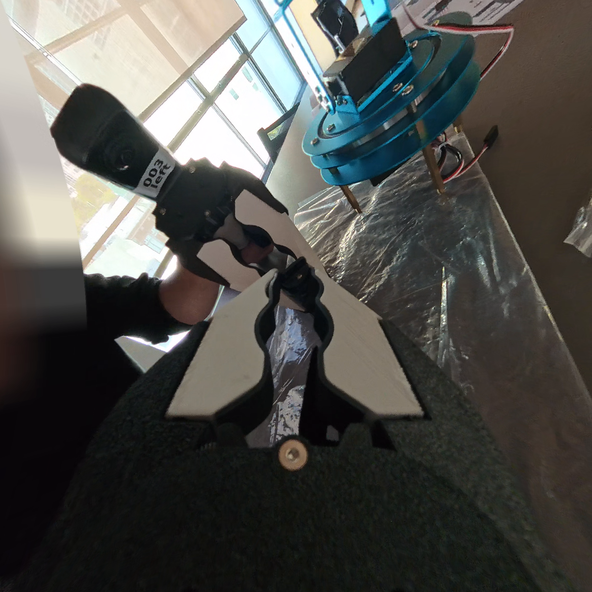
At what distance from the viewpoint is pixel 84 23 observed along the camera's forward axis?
1653 mm

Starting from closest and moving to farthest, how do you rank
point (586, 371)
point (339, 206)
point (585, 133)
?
1. point (586, 371)
2. point (585, 133)
3. point (339, 206)

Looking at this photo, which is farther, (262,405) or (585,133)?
(585,133)

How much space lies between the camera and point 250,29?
321.7 cm

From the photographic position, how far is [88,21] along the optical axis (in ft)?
5.482

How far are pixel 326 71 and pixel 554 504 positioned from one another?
0.257 meters

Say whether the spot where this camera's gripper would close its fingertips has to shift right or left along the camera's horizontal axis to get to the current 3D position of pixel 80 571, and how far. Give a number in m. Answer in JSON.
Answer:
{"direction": "left", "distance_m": 0.032}

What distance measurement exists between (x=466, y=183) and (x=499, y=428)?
6.21 inches

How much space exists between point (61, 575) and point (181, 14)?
11.046 feet

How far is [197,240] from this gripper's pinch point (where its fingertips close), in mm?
105

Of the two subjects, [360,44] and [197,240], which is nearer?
[360,44]

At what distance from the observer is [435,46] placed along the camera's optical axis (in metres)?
0.153

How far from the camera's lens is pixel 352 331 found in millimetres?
89

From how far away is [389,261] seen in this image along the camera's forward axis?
0.604ft

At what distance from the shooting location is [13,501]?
0.596 ft

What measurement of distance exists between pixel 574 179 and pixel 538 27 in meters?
0.195

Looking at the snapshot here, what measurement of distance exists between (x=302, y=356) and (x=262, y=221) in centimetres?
10.9

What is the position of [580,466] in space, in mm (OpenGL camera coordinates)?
(98, -59, -86)

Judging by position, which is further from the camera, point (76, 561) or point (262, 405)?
point (262, 405)

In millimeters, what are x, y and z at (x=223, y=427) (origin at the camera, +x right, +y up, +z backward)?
(-17, -31, -60)

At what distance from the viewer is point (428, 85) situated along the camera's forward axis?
0.436 ft

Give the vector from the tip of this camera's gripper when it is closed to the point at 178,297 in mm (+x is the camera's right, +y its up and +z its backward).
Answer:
(-163, -17, -194)

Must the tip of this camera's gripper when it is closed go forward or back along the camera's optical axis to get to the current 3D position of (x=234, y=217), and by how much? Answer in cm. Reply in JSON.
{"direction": "forward", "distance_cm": 5.0}

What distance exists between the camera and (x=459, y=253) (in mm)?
153

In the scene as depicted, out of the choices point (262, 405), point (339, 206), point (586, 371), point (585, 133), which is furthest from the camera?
point (339, 206)

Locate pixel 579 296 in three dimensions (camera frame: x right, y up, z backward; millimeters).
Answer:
(124, 0, -109)

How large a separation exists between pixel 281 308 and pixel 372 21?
0.723 ft
